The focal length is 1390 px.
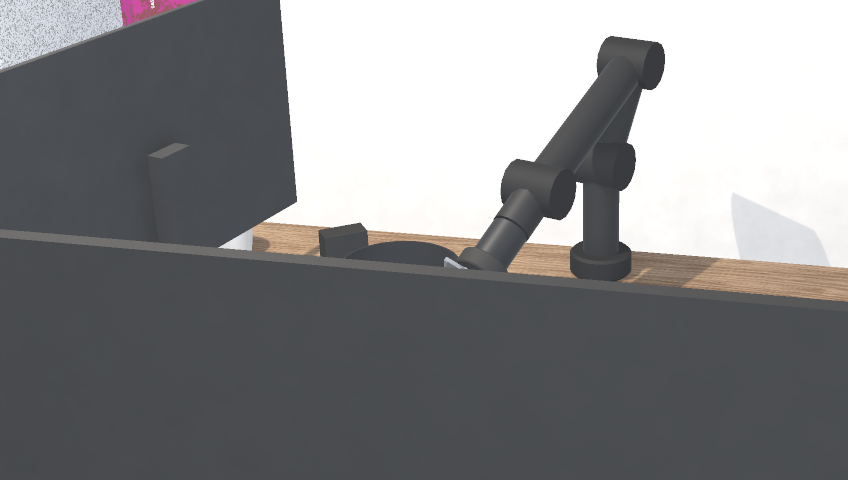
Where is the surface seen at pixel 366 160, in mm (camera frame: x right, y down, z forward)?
(-102, -141, 2460)

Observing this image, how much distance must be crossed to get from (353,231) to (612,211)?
1.234 feet

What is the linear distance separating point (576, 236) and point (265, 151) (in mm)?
637

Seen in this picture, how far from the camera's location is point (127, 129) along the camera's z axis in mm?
1758

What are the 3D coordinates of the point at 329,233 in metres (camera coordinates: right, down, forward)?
(-0.137, -0.009, 2.014)

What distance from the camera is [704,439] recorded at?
1.296m

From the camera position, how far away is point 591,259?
2030 mm

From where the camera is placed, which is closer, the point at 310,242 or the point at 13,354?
the point at 13,354

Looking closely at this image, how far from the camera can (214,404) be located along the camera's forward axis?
144.8 cm

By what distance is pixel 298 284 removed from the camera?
1.359m

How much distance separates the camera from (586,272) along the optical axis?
2.035 metres

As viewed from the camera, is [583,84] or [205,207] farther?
[583,84]

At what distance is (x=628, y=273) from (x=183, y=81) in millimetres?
704

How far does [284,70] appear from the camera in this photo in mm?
2022

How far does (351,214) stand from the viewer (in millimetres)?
2512

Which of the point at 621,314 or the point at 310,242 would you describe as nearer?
the point at 621,314

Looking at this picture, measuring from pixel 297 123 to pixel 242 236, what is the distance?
0.389 meters
